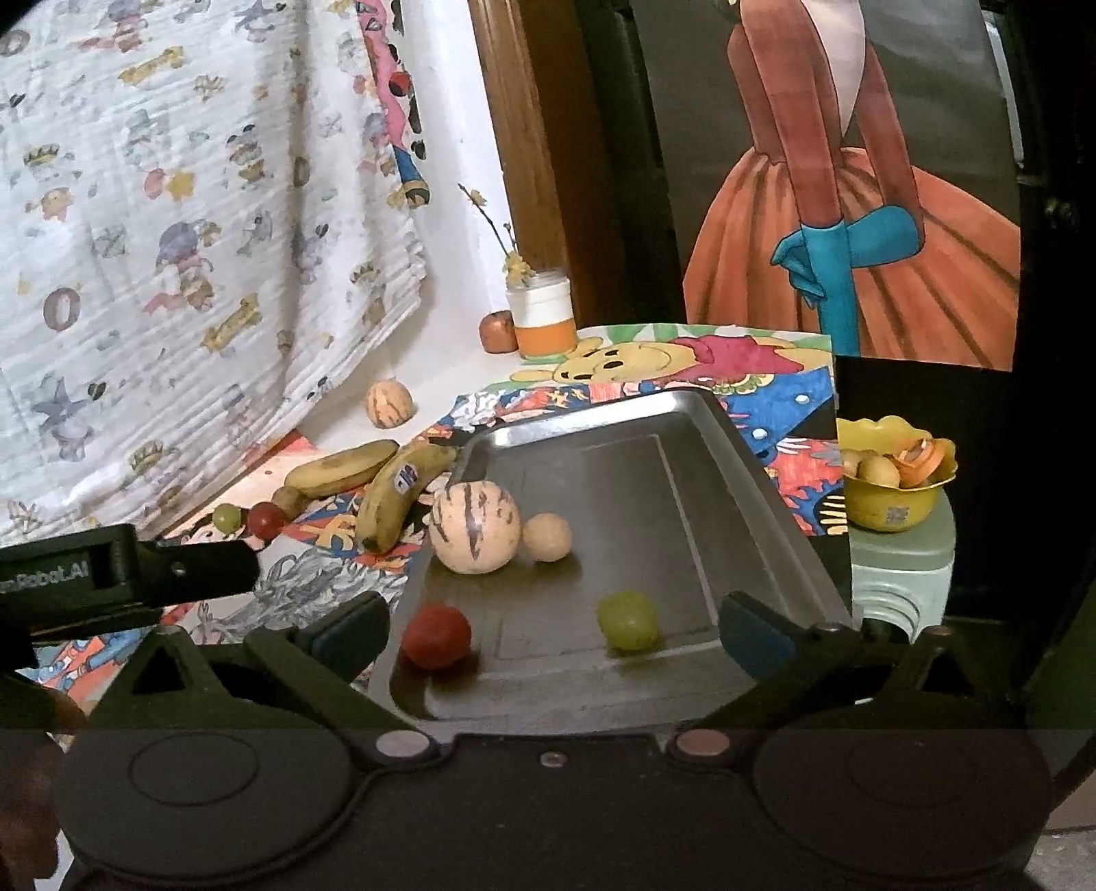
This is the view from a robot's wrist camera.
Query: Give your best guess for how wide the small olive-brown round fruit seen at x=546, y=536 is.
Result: 2.6 centimetres.
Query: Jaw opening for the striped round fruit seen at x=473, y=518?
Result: 4.8 centimetres.
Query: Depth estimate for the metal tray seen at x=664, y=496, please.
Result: 31.0 centimetres.
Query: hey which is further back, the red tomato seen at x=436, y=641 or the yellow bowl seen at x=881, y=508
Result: The yellow bowl.
